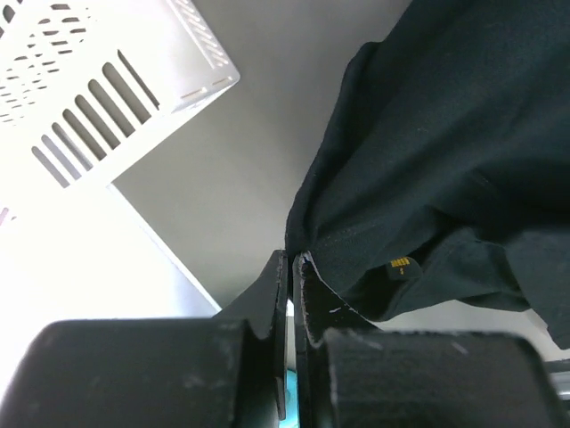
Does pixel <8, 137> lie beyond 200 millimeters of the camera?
Yes.

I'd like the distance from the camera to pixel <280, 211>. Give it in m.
About 0.303 meters from the camera.

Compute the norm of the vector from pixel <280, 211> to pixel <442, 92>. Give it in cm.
That's roughly 15.8 centimeters.

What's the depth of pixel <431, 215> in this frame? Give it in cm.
The depth is 23.7 centimeters.

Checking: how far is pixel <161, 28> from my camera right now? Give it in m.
Looks like 0.202 meters.

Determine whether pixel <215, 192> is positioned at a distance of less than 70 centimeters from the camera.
Yes.

